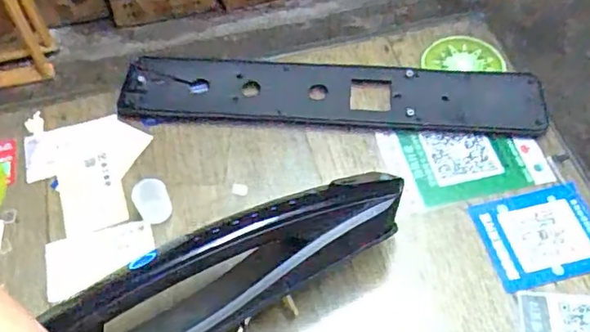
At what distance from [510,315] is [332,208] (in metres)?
0.172

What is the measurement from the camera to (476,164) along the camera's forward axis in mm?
544

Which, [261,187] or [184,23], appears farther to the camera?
[184,23]

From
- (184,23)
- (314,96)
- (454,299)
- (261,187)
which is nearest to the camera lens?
(454,299)

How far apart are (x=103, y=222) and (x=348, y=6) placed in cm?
229.7

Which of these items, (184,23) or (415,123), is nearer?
(415,123)

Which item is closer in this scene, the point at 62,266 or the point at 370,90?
the point at 62,266

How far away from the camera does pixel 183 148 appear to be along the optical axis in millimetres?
543

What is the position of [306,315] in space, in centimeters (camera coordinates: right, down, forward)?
(0.9, 11.6, 44.3)

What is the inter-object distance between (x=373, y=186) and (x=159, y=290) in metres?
0.174

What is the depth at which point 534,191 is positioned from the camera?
0.529 m

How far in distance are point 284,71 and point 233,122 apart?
8.3 cm

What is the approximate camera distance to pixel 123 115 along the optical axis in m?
0.576

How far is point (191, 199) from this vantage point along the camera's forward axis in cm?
52.0

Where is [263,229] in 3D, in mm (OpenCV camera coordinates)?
(-22, 45, 402)

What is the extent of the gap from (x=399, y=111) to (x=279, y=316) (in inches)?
9.56

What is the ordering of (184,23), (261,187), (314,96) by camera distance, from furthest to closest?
(184,23), (314,96), (261,187)

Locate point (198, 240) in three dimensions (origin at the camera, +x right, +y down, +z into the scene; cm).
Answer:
(-6.9, 5.3, 40.7)

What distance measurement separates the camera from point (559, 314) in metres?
0.457

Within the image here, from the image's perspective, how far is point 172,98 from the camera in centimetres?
58.4

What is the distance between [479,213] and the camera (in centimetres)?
51.2

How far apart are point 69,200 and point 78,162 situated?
40 millimetres

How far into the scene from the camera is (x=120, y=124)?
56.2cm
